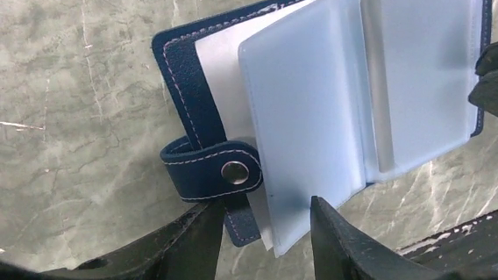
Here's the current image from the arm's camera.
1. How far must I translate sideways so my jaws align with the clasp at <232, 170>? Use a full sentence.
With respect to the gripper tips, the lateral displacement of the clasp at <232, 170> is 0.7in left.
